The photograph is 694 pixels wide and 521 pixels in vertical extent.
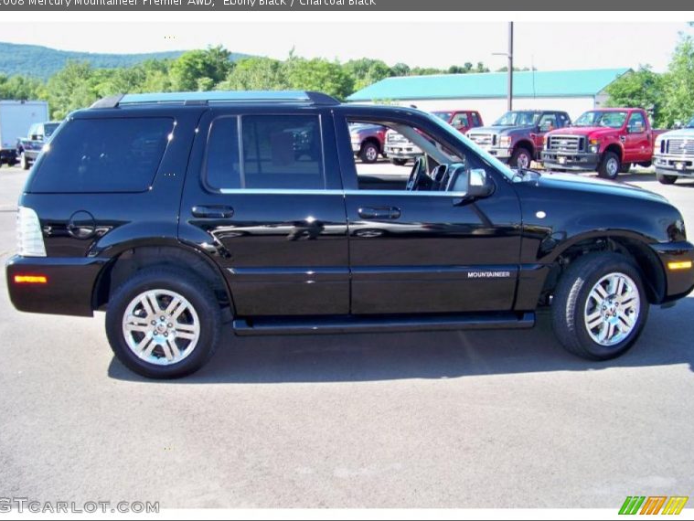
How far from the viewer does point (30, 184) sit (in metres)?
4.95

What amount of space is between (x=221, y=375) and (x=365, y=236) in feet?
4.79

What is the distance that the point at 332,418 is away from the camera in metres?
4.43

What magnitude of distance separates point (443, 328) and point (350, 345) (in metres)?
1.05

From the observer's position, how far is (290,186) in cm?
505

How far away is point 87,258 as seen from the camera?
4.93 meters

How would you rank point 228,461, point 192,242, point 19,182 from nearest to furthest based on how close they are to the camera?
point 228,461
point 192,242
point 19,182

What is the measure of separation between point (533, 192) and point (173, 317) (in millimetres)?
2711

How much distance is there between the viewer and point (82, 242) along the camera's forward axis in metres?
4.92

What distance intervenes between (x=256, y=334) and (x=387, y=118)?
183cm

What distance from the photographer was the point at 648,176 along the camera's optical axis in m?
22.2

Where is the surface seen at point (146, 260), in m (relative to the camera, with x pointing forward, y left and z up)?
(5.18, 1.44, 0.00)

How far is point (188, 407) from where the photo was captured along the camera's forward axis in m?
4.64

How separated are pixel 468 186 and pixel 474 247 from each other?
17.4 inches

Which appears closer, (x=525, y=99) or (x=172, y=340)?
(x=172, y=340)

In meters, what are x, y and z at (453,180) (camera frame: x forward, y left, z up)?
(5.34, -0.79, 0.59)

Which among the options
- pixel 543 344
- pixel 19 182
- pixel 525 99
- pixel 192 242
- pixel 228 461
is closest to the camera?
pixel 228 461

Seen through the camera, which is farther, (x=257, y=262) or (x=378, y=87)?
(x=378, y=87)

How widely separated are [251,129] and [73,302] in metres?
1.73

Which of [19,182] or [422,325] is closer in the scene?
[422,325]

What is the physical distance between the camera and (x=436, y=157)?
19.3 ft

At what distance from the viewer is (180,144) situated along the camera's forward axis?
16.5 ft

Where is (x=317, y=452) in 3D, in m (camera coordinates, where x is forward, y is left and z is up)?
(3.98, 0.16, -1.07)
